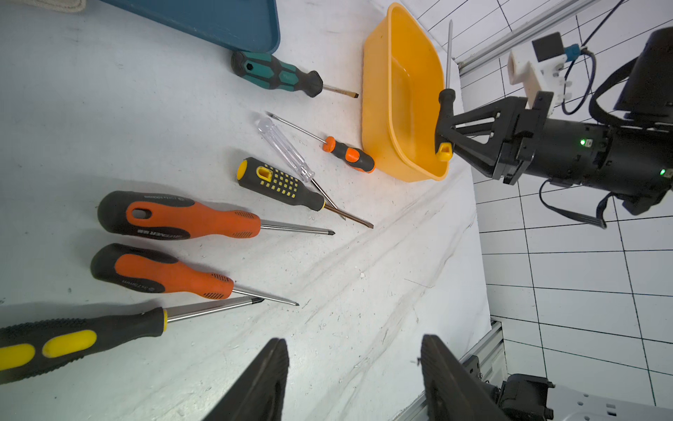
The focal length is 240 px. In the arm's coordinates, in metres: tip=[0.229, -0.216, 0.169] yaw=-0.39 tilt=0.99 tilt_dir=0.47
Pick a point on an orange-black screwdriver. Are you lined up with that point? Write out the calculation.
Orange-black screwdriver: at (150, 215)
Where the gripper would land if lowered straight down: (222, 304)
Gap right in the image ≈ -0.058 m
Gap up in the image ≈ 0.059 m
Image right, in the arm's axes = (cos(yaw), sin(yaw)) = (cos(-0.39), sin(-0.39)) = (0.925, -0.380)
Image up, in the arm's axes = (-sin(yaw), cos(yaw)) = (0.380, 0.925)
Move = gap right × image right + gap up × image up = -0.058 × (0.925, -0.380) + 0.059 × (0.380, 0.925) = (-0.031, 0.077) m
Goal = tip + move = (0.229, -0.216) + (-0.031, 0.077) = (0.198, -0.139) m
Distance to move = √((-0.031)² + 0.077²) = 0.083 m
Lined up (within 0.02 m)? 0.083 ≥ 0.02, so no
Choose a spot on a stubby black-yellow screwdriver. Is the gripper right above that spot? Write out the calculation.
Stubby black-yellow screwdriver: at (263, 179)
Where the gripper would land if lowered straight down: (222, 304)
Gap right in the image ≈ 0.014 m
Gap up in the image ≈ 0.101 m
Image right, in the arm's axes = (cos(yaw), sin(yaw)) = (cos(-0.39), sin(-0.39)) = (0.925, -0.380)
Image up, in the arm's axes = (-sin(yaw), cos(yaw)) = (0.380, 0.925)
Move = gap right × image right + gap up × image up = 0.014 × (0.925, -0.380) + 0.101 × (0.380, 0.925) = (0.051, 0.088) m
Goal = tip + move = (0.229, -0.216) + (0.051, 0.088) = (0.280, -0.128) m
Distance to move = √(0.051² + 0.088²) = 0.102 m
Lined up (within 0.02 m)? 0.102 ≥ 0.02, so no
